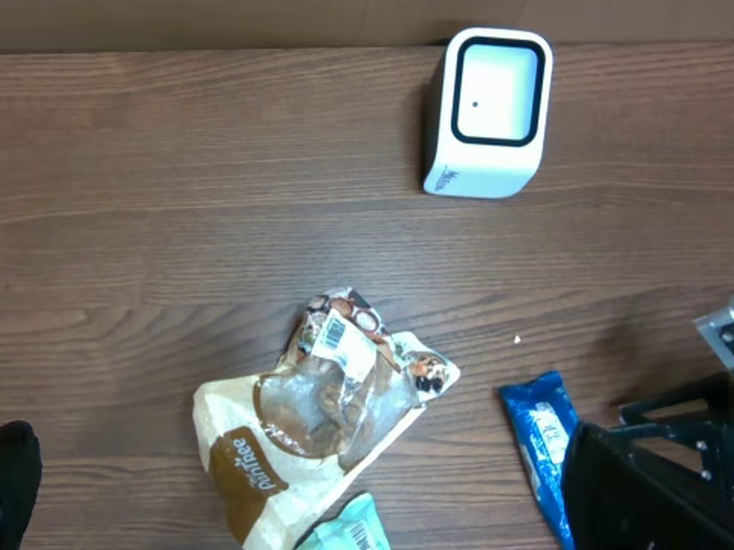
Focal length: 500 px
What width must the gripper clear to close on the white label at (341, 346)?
approximately 3.2 cm
